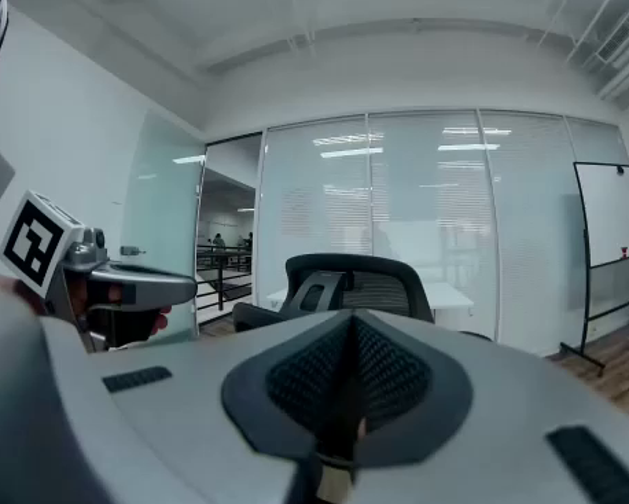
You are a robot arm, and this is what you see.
What's the distance to point [236, 129] from the camera position, in feet?
=> 7 ft
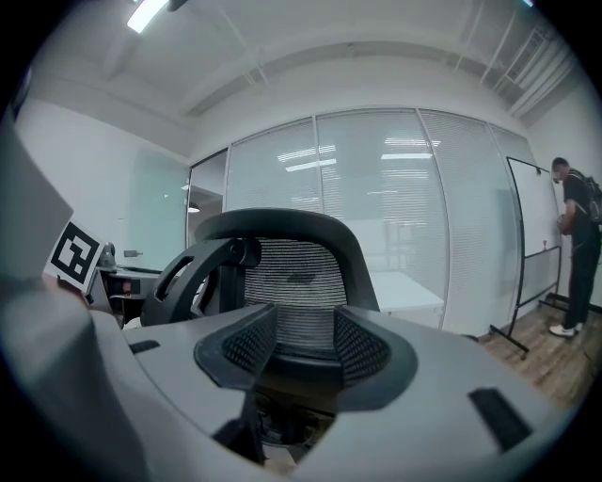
What's the distance to point [233, 158] from the camera position, in feet?
=> 5 ft
